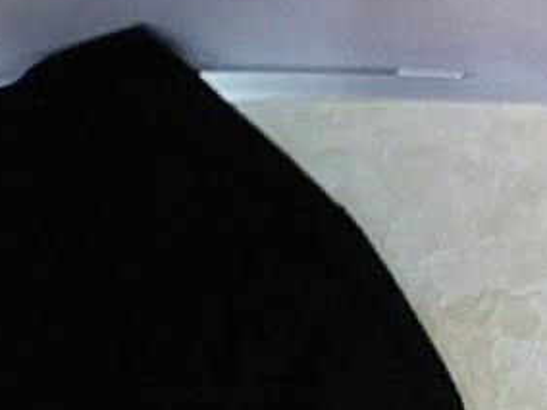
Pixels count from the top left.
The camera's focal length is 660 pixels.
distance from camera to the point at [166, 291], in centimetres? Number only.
33.5
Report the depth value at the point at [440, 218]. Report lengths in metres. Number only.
0.356
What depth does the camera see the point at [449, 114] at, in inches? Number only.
15.1
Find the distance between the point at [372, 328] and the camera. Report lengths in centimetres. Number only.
32.4
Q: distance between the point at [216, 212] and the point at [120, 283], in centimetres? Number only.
6.4
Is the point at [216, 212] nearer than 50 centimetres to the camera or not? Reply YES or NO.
YES
